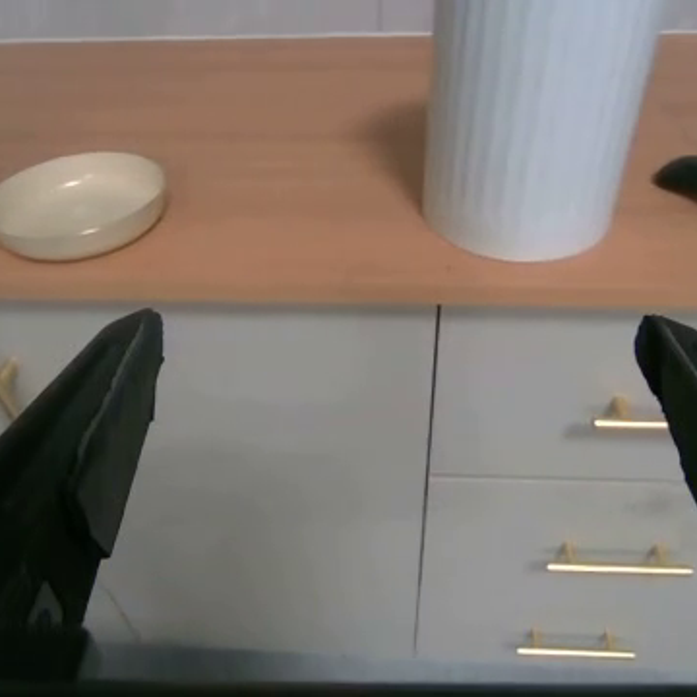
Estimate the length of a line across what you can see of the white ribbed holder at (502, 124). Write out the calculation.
Physical size ≈ 14.2 cm
Endpoints: (428, 119), (632, 134)
Size in the image = √((632 − 428)² + (134 − 119)²) = 205 px
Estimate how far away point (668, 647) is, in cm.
91.7
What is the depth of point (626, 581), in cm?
79.9
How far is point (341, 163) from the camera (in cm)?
56.1
